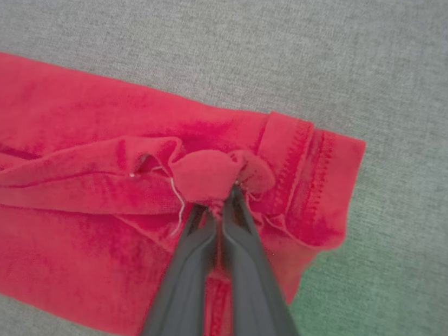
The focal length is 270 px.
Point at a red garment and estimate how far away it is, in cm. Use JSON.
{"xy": [28, 151], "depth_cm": 12.4}
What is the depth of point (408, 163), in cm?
11.5
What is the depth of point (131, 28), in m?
0.145
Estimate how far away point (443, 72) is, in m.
0.123
